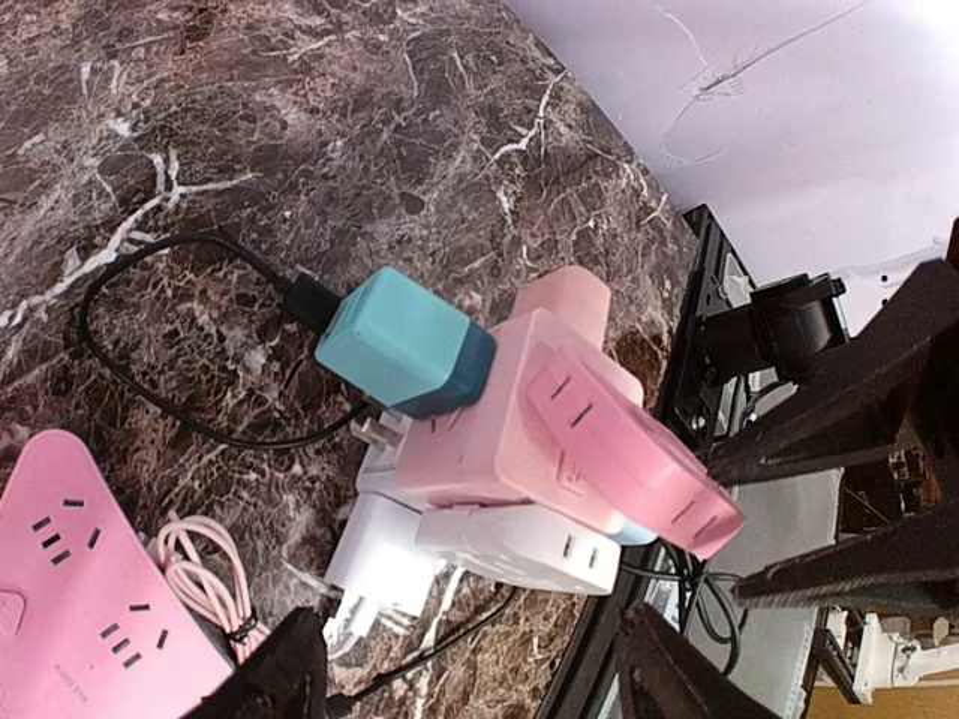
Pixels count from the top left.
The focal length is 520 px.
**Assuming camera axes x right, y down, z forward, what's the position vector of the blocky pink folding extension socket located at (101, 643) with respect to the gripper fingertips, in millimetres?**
(-122, 38, 29)

